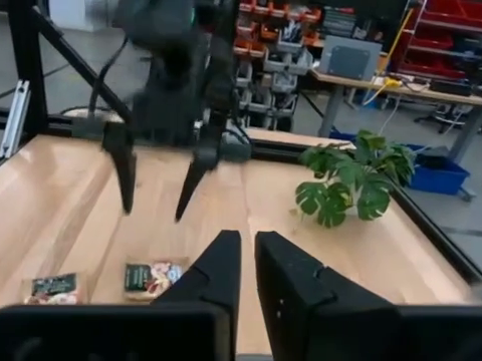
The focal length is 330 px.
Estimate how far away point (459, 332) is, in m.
0.035
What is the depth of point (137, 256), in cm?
40.8
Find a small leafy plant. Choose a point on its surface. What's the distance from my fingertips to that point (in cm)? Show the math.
Where the fingertips would meet: at (247, 236), depth: about 10.9 cm
Small leafy plant: at (359, 170), depth: about 49.5 cm
Ahead = object depth - fingertip depth = 49.5 - 10.9 = 38.6 cm
Right of the fingertips: about 21.0 cm
Down from the fingertips: about -3.5 cm
Straight-line distance = sqrt(ahead^2 + right^2 + down^2) = sqrt(38.6^2 + 21.0^2 + (-3.5)^2) = 44.1 cm
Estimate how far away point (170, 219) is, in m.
0.483
